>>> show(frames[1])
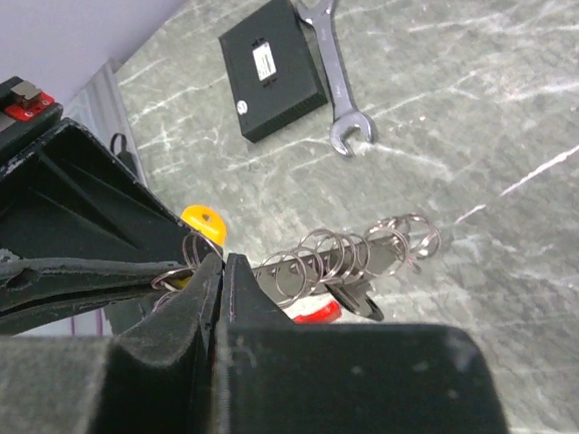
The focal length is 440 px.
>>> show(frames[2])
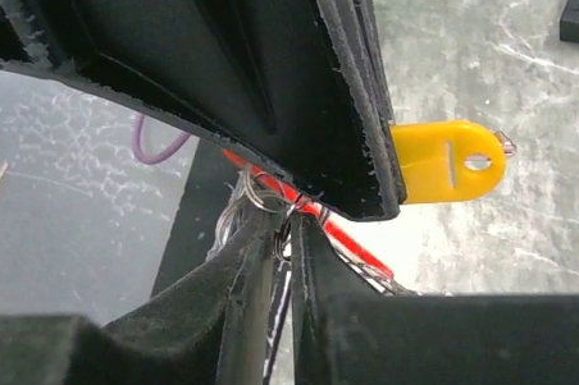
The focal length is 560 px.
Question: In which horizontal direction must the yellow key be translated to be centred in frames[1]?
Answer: right

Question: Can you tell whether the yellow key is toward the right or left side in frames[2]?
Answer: right

